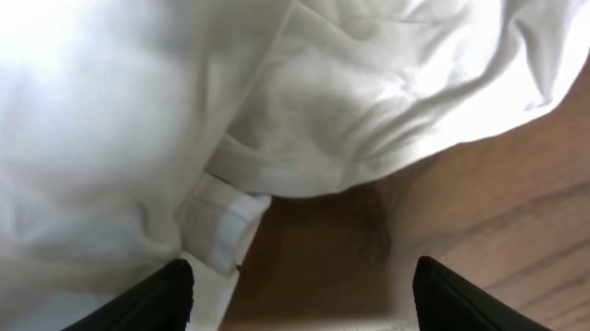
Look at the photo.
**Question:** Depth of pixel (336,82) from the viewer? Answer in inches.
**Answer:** 4.4

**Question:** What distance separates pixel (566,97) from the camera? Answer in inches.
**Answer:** 4.5

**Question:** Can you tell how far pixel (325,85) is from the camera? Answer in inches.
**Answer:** 4.4

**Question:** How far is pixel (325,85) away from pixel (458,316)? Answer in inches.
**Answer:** 3.3

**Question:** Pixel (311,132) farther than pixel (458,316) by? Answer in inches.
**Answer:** 1.7

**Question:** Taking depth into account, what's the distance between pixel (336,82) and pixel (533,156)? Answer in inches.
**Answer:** 3.2

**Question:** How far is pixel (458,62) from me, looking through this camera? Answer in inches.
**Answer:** 4.4

